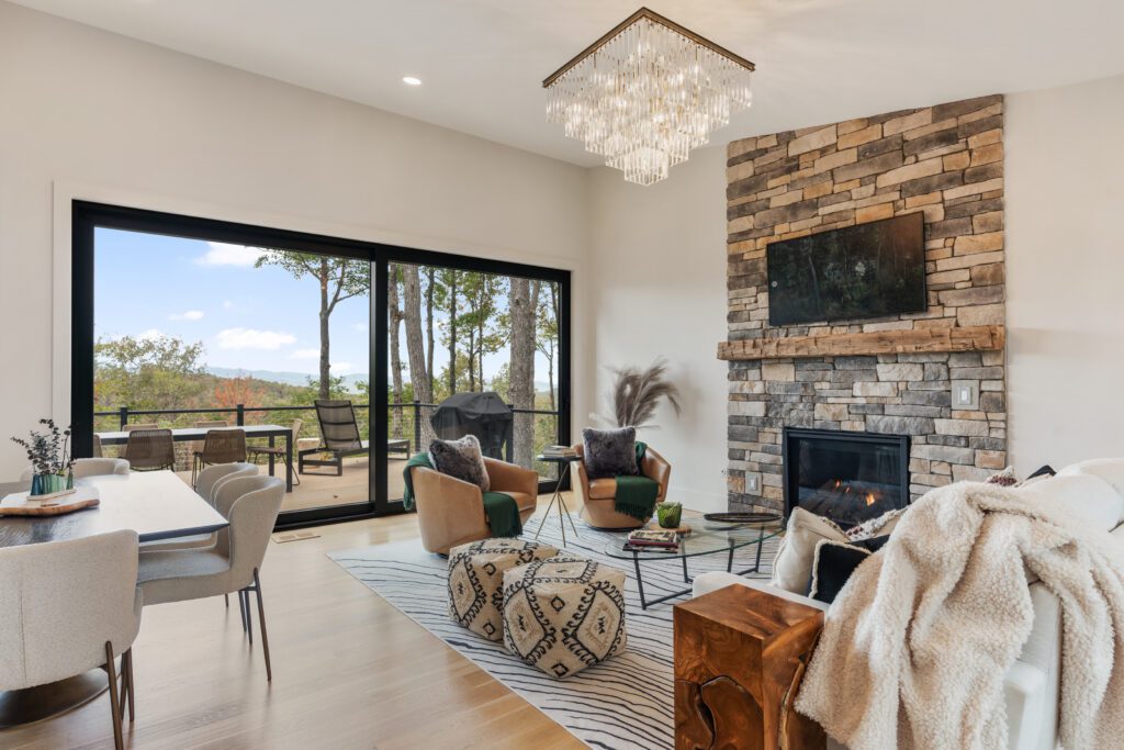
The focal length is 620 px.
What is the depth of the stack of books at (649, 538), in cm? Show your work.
Endpoints: (625, 540), (681, 540)
True size ~ 27.6 cm
Size in pixels = 681 - 625 = 56 px
Depth = focal length * true size / size in pixels = 620 * 27.6 / 56 = 305.6 cm
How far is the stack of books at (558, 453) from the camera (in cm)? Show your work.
Endpoints: (543, 449), (578, 453)
True size ~ 27.6 cm
Size in pixels = sqrt((578 - 543)**2 + (453 - 449)**2) = 35 px
Depth = focal length * true size / size in pixels = 620 * 27.6 / 35 = 488.9 cm
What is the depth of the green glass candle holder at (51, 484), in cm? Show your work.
Endpoints: (30, 486), (73, 484)
True size ~ 17.0 cm
Size in pixels = sqrt((73 - 30)**2 + (486 - 484)**2) = 43 px
Depth = focal length * true size / size in pixels = 620 * 17.0 / 43 = 245.1 cm
